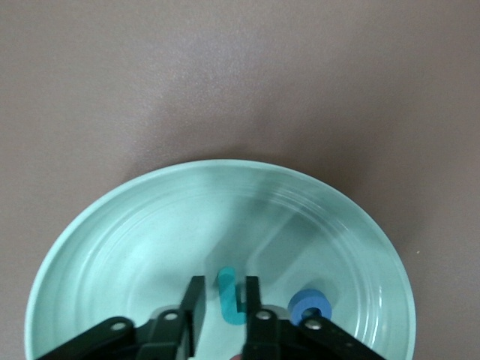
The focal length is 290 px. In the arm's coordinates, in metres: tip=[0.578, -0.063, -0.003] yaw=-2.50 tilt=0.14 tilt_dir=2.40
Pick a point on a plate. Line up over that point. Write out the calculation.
Plate: at (135, 240)
Going straight down, the gripper lands at: (224, 293)
Gap right in the picture: about -0.046 m
Gap up in the picture: about 0.034 m
Picture right, in the arm's axes = (cos(yaw), sin(yaw)) = (cos(-2.50), sin(-2.50)) = (-0.801, -0.598)
Picture up, in the arm's axes = (-sin(yaw), cos(yaw)) = (0.598, -0.801)
Move = gap right * picture right + gap up * picture up = -0.046 * (-0.801, -0.598) + 0.034 * (0.598, -0.801) = (0.057, 0.000) m
New position = tip + move = (0.578, -0.063) + (0.057, 0.000) = (0.635, -0.063) m
Length of the move = sqrt(0.057^2 + 0.000^2) = 0.057 m
Lined up before the move (within 0.02 m)? 0.057 >= 0.02, so no
